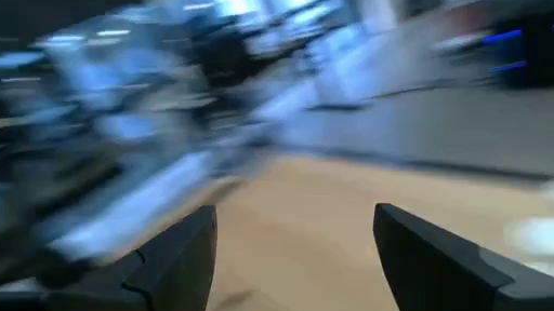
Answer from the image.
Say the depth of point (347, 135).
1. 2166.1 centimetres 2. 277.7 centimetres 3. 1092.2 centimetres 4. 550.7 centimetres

2

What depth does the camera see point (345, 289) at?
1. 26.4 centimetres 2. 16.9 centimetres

1

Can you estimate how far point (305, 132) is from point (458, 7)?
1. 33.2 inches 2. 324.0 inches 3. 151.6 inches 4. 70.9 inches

4

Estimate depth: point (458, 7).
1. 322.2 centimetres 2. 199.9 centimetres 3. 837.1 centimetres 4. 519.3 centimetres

1

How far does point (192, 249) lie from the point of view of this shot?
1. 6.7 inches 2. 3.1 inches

2

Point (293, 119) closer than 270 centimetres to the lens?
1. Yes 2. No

2

